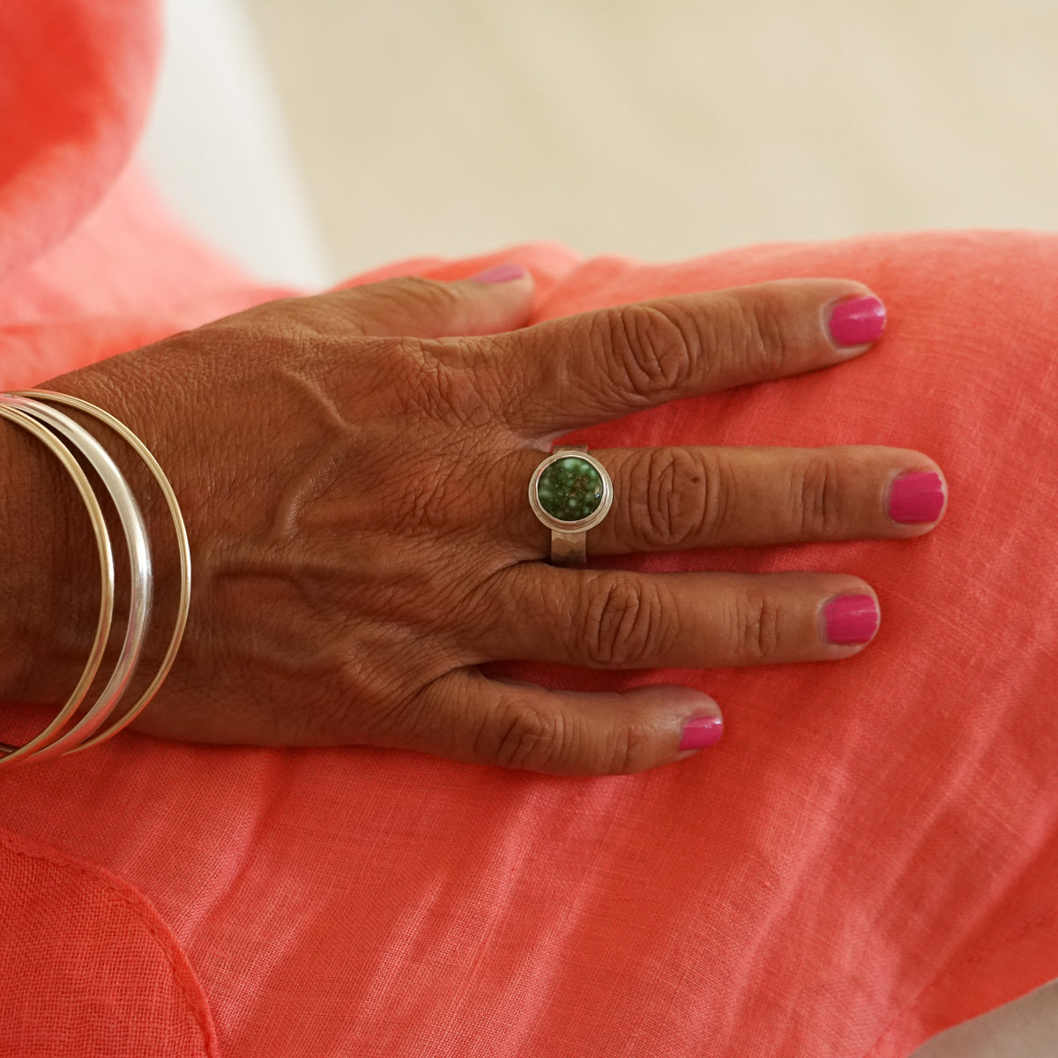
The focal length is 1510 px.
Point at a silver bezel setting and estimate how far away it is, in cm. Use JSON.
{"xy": [581, 522], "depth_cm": 29.1}
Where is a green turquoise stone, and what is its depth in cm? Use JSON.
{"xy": [569, 488], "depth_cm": 29.0}
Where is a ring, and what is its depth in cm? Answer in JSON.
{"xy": [570, 499], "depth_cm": 29.1}
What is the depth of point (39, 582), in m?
0.297
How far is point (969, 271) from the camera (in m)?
0.286
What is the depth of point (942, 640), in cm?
26.9
